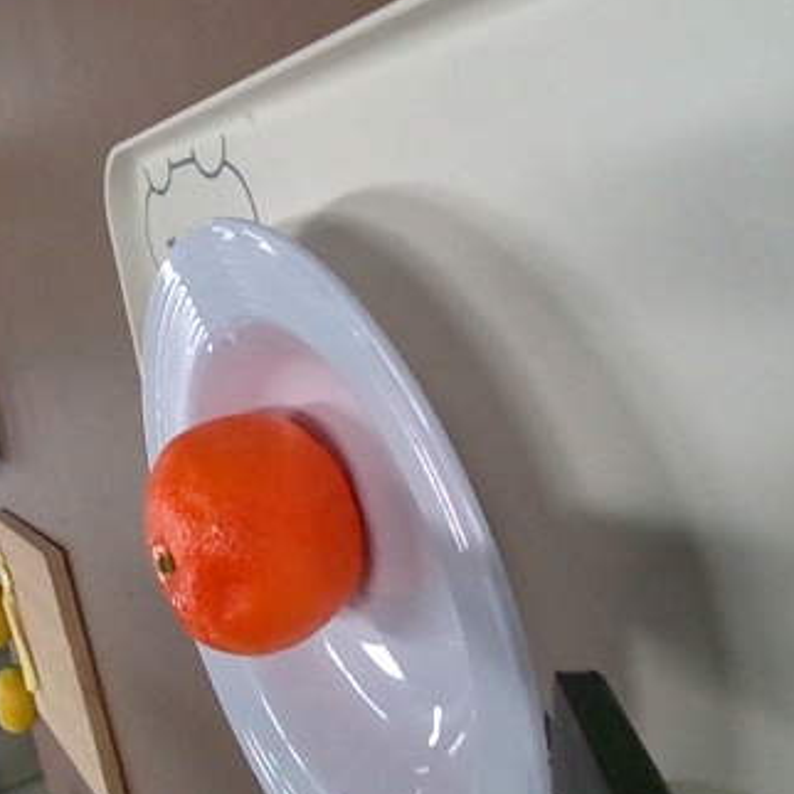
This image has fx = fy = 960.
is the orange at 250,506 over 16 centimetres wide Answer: no
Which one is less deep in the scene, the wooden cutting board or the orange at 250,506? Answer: the orange
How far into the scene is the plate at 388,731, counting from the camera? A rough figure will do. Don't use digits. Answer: thirty-two centimetres
